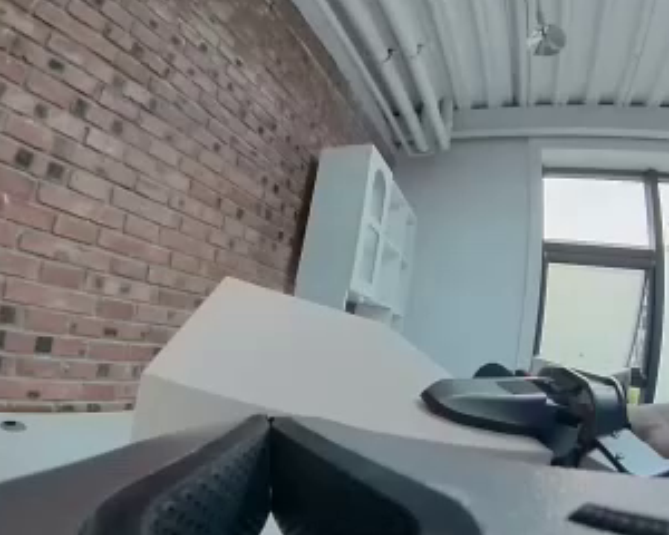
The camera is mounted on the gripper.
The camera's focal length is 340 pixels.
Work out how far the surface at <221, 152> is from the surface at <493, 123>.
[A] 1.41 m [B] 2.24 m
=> B
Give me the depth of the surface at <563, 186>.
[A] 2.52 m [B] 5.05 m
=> A
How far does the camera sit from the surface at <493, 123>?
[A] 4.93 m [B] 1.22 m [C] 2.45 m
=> C
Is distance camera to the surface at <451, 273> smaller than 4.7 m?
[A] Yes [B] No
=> A
